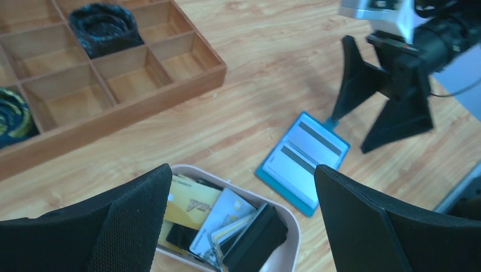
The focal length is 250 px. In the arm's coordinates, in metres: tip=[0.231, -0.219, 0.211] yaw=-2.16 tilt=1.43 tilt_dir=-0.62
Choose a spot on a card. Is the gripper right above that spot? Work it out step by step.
Card: at (193, 196)
Going straight down, the gripper lands at: (213, 226)
Offset right in the image ≈ -0.029 m
Offset up in the image ≈ 0.033 m
Image right, in the arm's axes = (cos(yaw), sin(yaw)) = (cos(-2.16), sin(-2.16)) = (-0.556, -0.831)
Image up, in the arm's axes = (-sin(yaw), cos(yaw)) = (0.831, -0.556)
Move = offset right * image right + offset up * image up = -0.029 * (-0.556, -0.831) + 0.033 * (0.831, -0.556) = (0.044, 0.006) m
New position = tip + move = (0.231, -0.219) + (0.044, 0.006) = (0.275, -0.213) m
Length of the move = sqrt(0.044^2 + 0.006^2) = 0.044 m
Lined up (within 0.02 m)? 0.044 >= 0.02, so no
